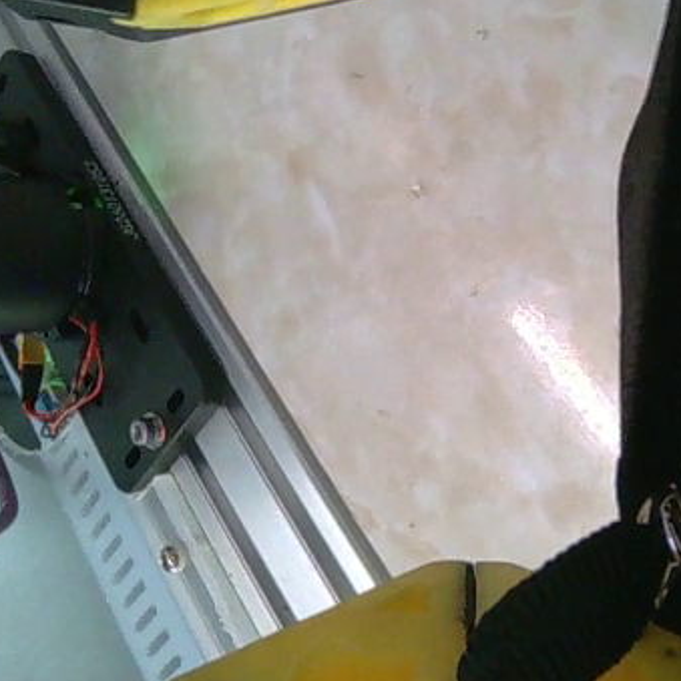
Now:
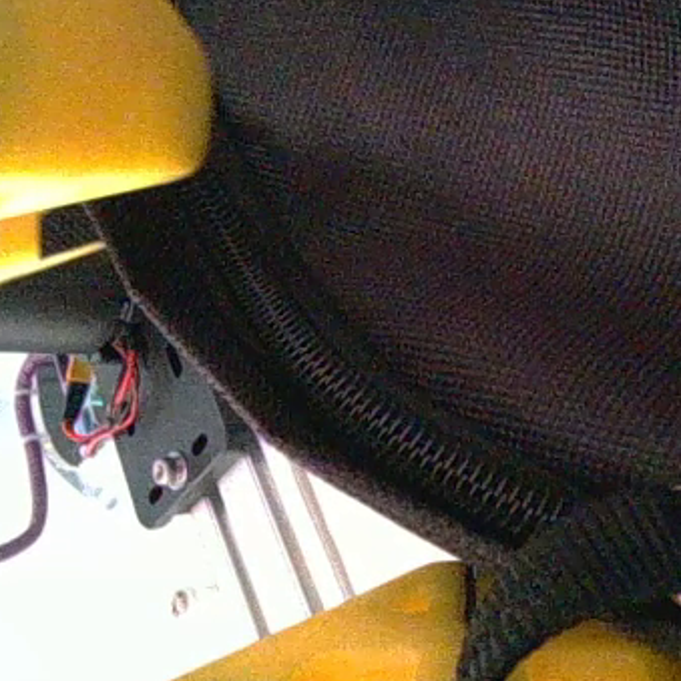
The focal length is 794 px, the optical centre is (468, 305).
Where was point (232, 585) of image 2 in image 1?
[221, 534]
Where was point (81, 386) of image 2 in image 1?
[36, 368]
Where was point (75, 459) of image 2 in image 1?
[34, 443]
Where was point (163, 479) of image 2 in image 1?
[142, 439]
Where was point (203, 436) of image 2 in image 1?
[180, 392]
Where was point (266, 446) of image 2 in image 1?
[243, 396]
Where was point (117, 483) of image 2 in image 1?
[88, 455]
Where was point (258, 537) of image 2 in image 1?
[244, 483]
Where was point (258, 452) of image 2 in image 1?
[237, 404]
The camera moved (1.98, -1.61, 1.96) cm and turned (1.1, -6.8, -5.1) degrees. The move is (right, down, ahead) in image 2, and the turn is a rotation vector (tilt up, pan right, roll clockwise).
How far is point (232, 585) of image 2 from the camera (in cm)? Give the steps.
Match in image 1: (221, 534)
Lens distortion: small
Without the rotation = (221, 534) rotated by (-1.1, 6.8, 5.1) degrees = (301, 525)
Shift in x = 301 - 232 = 69 px
Pixels from centre = 301 - 468 = -167 px
Depth = (focal length * move right - pixels from centre * move ahead) / shift = (794 * 1.98 - (-167) * 1.96) / 69 = (1572.12 - (-327.32)) / 69 = 1899.44 / 69 = 27.5 cm
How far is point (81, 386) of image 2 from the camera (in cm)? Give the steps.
Match in image 1: (36, 368)
Lens distortion: small
Without the rotation = (36, 368) rotated by (-1.1, 6.8, 5.1) degrees = (146, 347)
Shift in x = 146 - 81 = 65 px
Pixels from centre = 146 - 468 = -322 px
Depth = (focal length * move right - pixels from centre * move ahead) / shift = (794 * 1.98 - (-322) * 1.96) / 65 = (1572.12 - (-631.12)) / 65 = 2203.24 / 65 = 33.9 cm
